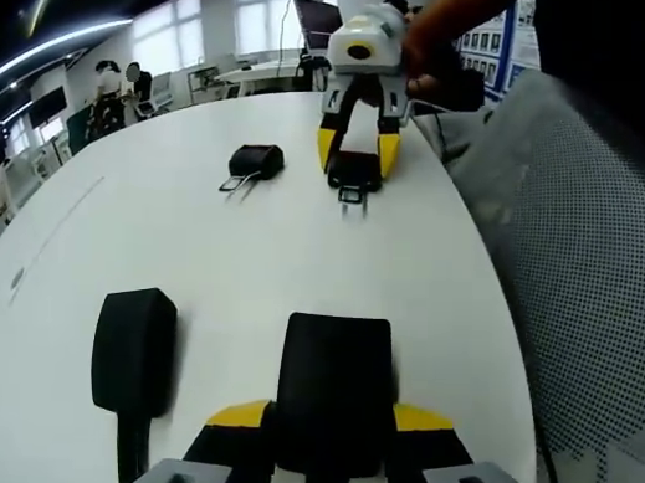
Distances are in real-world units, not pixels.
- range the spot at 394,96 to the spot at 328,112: 3.1 in
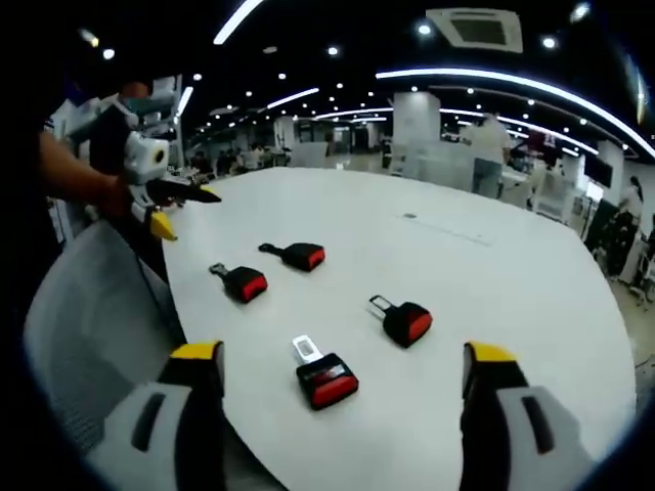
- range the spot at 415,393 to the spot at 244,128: 274.8 in
